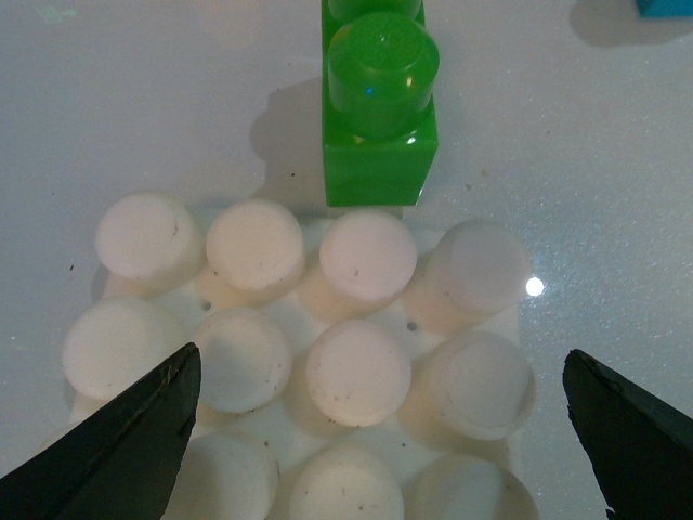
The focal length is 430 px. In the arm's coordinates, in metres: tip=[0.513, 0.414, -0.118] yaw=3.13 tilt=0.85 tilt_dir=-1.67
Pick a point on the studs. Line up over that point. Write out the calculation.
Studs: at (357, 369)
Going straight down, the gripper lands at: (371, 366)
Offset right in the picture ≈ -0.004 m
Offset up in the picture ≈ 0.000 m
Picture right, in the arm's axes = (cos(yaw), sin(yaw)) = (cos(3.13), sin(3.13)) = (-1.000, 0.012)
Picture up, in the arm's axes = (-sin(yaw), cos(yaw)) = (-0.012, -1.000)
Move = offset right · picture right + offset up · picture up = -0.004 · (-1.000, 0.012) + 0.000 · (-0.012, -1.000) = (0.004, 0.000) m
Target = tip + move = (0.513, 0.414) + (0.004, 0.000) = (0.517, 0.414) m
Length of the move = √(0.004² + 0.000²) = 0.004 m
Lined up already (within 0.02 m)? 0.004 < 0.02, so yes
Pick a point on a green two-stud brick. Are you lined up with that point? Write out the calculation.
Green two-stud brick: at (378, 108)
Going straight down, the gripper lands at: (371, 366)
Offset right in the picture ≈ -0.003 m
Offset up in the picture ≈ 0.062 m
Picture right, in the arm's axes = (cos(yaw), sin(yaw)) = (cos(3.13), sin(3.13)) = (-1.000, 0.012)
Picture up, in the arm's axes = (-sin(yaw), cos(yaw)) = (-0.012, -1.000)
Move = offset right · picture right + offset up · picture up = -0.003 · (-1.000, 0.012) + 0.062 · (-0.012, -1.000) = (0.002, -0.062) m
Target = tip + move = (0.513, 0.414) + (0.002, -0.062) = (0.515, 0.352) m
Length of the move = √(0.002² + (-0.062)²) = 0.062 m
Lined up (within 0.02 m)? 0.062 ≥ 0.02, so no
